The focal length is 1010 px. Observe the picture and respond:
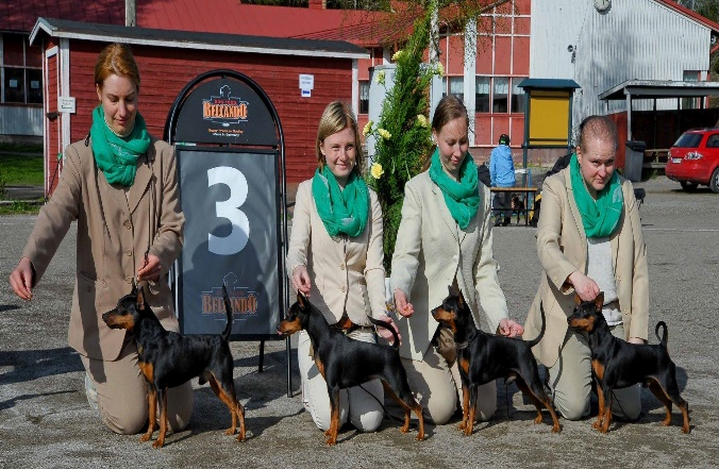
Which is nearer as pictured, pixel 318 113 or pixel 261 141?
pixel 261 141

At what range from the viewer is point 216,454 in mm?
5188

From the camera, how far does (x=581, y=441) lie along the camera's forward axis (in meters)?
5.52

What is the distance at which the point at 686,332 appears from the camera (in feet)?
29.1

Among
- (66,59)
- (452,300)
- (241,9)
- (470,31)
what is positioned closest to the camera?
(452,300)

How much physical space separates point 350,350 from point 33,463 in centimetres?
170

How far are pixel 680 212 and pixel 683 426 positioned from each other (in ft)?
62.3

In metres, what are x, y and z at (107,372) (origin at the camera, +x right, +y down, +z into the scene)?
(-1.39, 0.76, 5.56)

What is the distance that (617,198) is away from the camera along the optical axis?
237 inches

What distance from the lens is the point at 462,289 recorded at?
19.6 feet

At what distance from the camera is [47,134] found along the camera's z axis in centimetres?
2470

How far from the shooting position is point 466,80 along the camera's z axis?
40.0 metres

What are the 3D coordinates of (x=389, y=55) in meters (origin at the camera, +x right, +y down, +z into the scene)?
(1.10, -6.47, 36.41)

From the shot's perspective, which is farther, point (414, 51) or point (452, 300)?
point (414, 51)

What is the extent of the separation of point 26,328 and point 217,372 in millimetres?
3856

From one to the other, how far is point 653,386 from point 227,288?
9.28 feet

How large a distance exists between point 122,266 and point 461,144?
6.80ft

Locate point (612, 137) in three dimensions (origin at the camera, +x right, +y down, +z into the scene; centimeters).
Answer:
(147, -56, 584)

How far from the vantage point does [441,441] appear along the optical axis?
551 centimetres

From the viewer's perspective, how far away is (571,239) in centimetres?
607

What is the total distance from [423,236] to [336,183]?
2.00ft

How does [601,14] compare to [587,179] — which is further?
[601,14]

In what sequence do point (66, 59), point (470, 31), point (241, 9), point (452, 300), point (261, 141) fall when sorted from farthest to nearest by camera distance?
1. point (241, 9)
2. point (470, 31)
3. point (66, 59)
4. point (261, 141)
5. point (452, 300)
